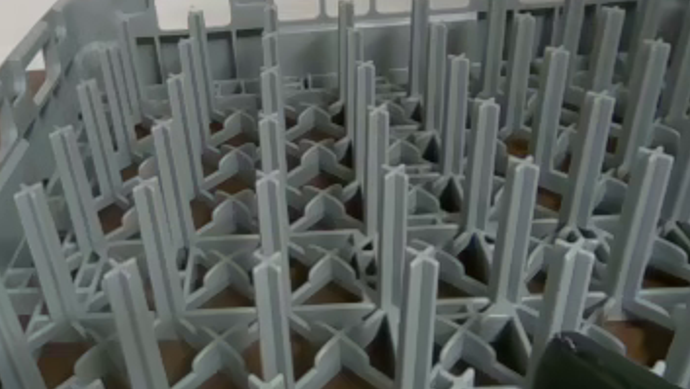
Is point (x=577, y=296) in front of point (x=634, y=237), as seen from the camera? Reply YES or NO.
YES.
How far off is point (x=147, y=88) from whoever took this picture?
512 mm.
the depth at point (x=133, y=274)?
234 mm.
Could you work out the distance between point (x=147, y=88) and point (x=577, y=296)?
376 mm.
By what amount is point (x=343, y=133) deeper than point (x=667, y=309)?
155 mm.
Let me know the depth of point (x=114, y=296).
231 mm.
